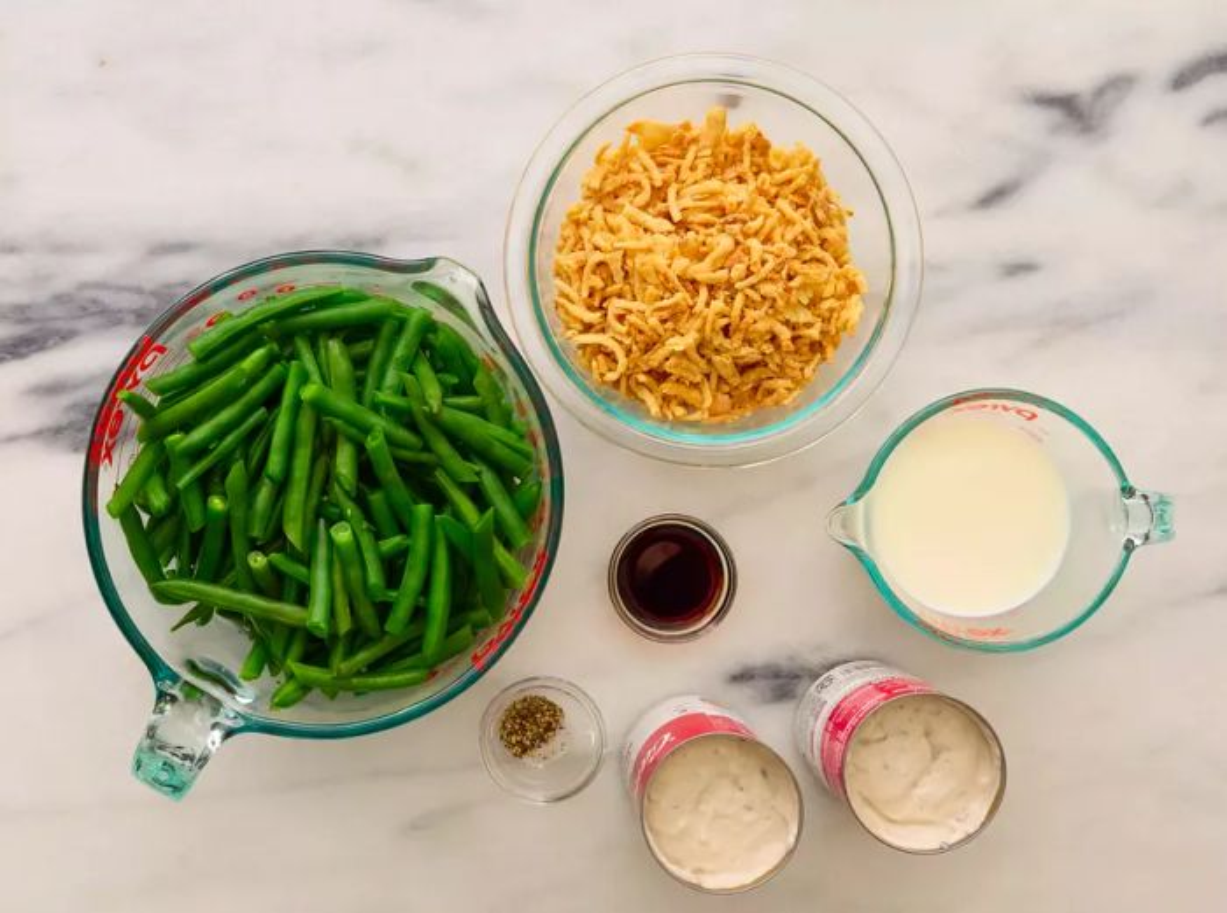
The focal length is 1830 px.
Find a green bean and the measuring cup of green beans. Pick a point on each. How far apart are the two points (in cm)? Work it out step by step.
Green bean: pixel (262, 316), depth ≈ 74.6 cm
Measuring cup of green beans: pixel (319, 503), depth ≈ 74.9 cm
Difference across the image ≈ 8.0 cm
Depth difference = 74.9 − 74.6 = 0.3 cm
Straight-line distance = √(difference across the image² + depth difference²) = √(8.0² + 0.3²) = 8.0 cm
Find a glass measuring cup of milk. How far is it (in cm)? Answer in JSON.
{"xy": [996, 519], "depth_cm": 81.1}
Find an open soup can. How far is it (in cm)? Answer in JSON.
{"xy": [710, 796], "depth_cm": 78.7}
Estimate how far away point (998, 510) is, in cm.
81.1
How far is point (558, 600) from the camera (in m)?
0.841
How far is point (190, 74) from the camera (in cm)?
84.0
